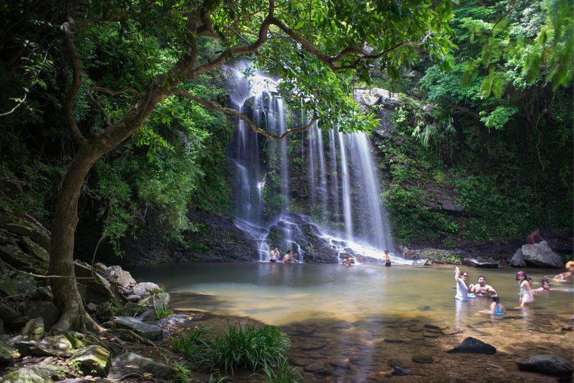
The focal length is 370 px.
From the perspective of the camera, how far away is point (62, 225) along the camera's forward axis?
4051 millimetres

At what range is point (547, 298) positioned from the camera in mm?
8719

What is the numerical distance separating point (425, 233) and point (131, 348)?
16045 mm

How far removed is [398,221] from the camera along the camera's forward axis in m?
18.2

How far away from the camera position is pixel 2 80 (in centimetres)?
126

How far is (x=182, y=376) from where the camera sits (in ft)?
11.7

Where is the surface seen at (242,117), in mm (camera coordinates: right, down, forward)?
(-608, -1010, 5117)

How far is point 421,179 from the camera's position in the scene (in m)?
18.8

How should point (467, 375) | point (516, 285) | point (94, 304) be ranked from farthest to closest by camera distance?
point (516, 285) > point (94, 304) > point (467, 375)

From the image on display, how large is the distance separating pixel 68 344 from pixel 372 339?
3925mm

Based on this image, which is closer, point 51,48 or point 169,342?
point 169,342

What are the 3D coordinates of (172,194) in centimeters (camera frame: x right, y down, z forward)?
(-339, 9, 1105)

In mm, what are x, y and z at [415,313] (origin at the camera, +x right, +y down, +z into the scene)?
(2434, 2313, 7066)

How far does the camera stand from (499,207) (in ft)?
58.9

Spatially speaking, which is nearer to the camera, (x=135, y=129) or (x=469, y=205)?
(x=135, y=129)

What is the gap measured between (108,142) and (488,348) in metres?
5.36

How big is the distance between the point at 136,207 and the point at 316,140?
9931 millimetres

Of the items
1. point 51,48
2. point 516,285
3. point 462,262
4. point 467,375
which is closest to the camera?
point 467,375

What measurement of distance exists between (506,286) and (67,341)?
10.5 m

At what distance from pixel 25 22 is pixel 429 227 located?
17.0 meters

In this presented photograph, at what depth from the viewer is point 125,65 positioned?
31.8 feet

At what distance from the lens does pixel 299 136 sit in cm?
1847

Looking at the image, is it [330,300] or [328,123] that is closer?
[328,123]
